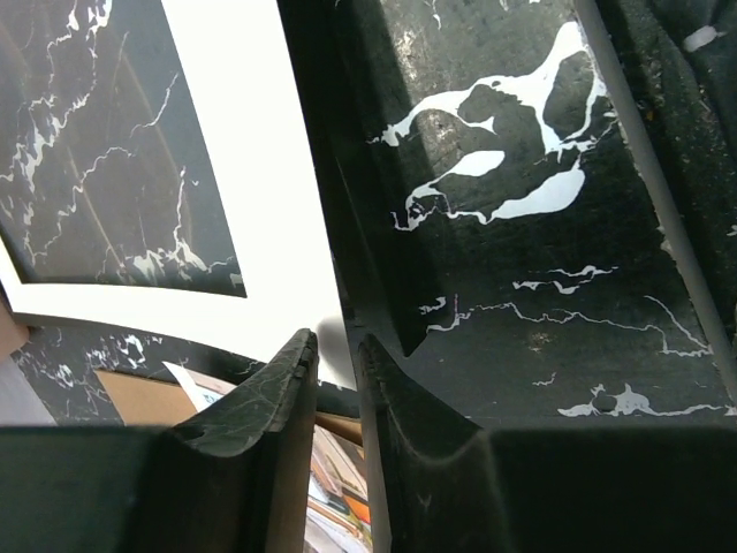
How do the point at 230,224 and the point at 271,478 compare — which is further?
the point at 230,224

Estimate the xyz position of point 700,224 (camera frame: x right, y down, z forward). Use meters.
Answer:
(0.074, -0.012, 0.115)

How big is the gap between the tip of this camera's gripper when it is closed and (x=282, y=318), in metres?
0.049

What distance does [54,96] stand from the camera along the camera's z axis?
243 millimetres

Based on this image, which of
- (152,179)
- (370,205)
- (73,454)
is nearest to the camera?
(73,454)

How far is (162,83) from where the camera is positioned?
191 millimetres

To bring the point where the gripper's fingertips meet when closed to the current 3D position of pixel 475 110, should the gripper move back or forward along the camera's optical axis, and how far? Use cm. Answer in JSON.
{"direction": "back", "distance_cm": 2.1}

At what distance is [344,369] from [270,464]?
108 mm

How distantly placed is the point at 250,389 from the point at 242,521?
0.043 meters

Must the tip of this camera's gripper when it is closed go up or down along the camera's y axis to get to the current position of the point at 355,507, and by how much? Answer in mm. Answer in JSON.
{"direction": "down", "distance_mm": 98}

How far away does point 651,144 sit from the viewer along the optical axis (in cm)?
11.3

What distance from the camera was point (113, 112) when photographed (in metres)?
0.220

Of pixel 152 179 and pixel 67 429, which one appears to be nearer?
pixel 67 429

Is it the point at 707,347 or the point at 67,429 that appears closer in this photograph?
the point at 67,429

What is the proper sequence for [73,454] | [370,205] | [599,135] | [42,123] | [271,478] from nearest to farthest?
1. [73,454]
2. [271,478]
3. [599,135]
4. [370,205]
5. [42,123]

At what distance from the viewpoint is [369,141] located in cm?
15.0

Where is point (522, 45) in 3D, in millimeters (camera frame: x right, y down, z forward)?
(35, -53, 115)

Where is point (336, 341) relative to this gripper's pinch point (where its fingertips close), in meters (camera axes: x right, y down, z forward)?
(-0.001, 0.003, 0.020)

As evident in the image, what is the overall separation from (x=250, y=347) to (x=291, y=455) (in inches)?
5.15

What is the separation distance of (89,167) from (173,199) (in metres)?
0.071

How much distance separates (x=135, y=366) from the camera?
0.348 m

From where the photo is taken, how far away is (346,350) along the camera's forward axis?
16.7 cm

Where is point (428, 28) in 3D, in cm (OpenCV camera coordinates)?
(1.5, -6.2, 12.5)

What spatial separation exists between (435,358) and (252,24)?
122mm

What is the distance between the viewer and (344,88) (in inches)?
5.70

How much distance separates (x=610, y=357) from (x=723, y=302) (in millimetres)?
30

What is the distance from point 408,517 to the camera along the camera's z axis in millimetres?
55
